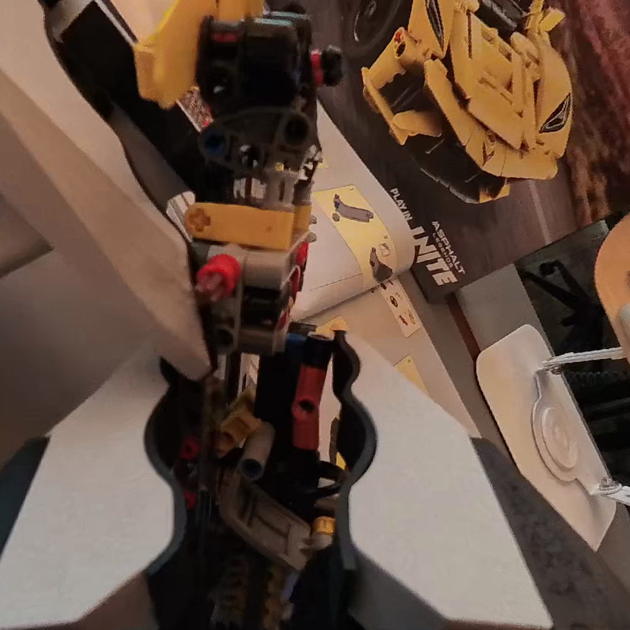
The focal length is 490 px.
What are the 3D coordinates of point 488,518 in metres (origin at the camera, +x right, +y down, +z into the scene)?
(0.027, 0.033, 0.076)

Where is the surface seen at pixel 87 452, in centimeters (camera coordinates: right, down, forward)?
(-4.2, 2.6, 8.2)

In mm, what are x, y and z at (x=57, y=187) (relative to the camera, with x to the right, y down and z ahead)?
(-46, -22, 86)

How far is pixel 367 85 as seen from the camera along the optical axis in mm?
431

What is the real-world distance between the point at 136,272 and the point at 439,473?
67 mm

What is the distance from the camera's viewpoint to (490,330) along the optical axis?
513mm

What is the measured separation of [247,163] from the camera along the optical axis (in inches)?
4.21

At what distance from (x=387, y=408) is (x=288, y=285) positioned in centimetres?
3.7

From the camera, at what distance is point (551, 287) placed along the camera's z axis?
7.486ft

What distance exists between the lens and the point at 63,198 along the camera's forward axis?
87mm

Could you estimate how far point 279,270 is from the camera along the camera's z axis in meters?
0.105

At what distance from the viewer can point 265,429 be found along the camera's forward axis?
0.125 m

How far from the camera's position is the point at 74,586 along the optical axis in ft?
0.193

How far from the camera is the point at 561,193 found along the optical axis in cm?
37.5
